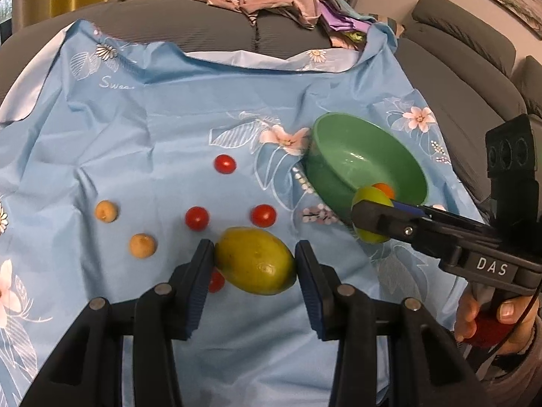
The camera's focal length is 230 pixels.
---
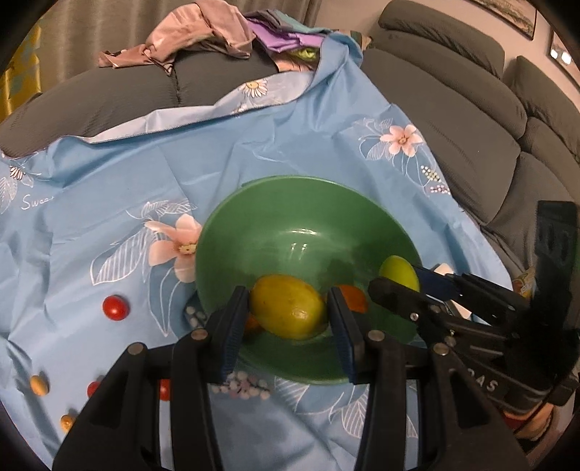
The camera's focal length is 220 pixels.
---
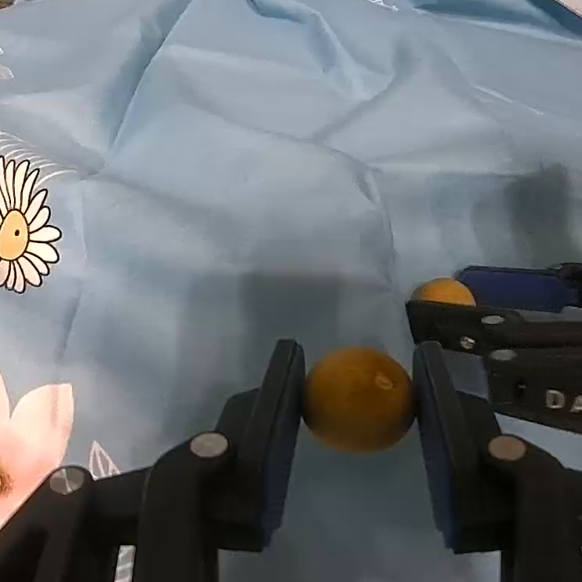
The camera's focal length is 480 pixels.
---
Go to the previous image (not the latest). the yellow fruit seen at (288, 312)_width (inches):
1.6
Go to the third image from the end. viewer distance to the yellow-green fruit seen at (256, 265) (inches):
4.0
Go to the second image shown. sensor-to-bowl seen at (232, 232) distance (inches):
8.4
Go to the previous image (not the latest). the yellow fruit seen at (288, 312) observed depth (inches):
4.0
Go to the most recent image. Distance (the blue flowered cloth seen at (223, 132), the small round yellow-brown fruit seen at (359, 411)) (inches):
6.4
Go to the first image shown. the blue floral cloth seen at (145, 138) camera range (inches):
11.4
